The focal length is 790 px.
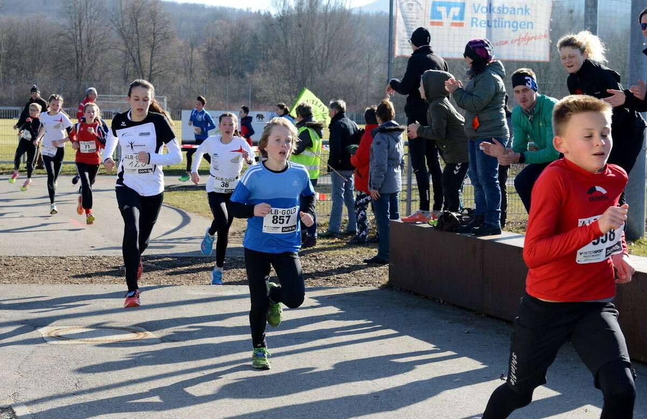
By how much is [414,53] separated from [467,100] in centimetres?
300

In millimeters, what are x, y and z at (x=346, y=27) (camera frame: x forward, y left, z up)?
(74750, -2176, 17257)

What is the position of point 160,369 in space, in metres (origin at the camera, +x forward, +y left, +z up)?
(5.68, 1.17, -1.16)

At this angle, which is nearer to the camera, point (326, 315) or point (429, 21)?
point (326, 315)

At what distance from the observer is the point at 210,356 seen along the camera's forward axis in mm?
6082

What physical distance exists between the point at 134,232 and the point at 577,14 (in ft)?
93.5

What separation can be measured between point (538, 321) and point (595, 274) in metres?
0.35

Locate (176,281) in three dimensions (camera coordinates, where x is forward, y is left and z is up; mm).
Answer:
(9336, 1749, -857)

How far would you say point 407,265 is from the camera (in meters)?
8.70

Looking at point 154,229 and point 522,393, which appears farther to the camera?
point 154,229

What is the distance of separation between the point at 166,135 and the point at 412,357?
11.2 feet

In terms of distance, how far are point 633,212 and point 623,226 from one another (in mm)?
8633

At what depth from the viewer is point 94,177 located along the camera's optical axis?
13.7 m

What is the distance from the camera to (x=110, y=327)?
686 cm

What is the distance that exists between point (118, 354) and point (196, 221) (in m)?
8.56

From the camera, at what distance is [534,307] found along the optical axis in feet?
12.7

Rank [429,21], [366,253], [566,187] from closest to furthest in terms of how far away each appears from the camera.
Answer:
1. [566,187]
2. [366,253]
3. [429,21]

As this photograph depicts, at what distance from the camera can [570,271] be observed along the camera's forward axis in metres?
3.77

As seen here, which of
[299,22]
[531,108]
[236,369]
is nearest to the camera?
[236,369]

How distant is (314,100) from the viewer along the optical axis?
13.9 m

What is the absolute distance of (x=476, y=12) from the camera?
58.6ft

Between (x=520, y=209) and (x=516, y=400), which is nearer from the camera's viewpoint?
(x=516, y=400)

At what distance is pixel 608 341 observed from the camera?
3611 mm
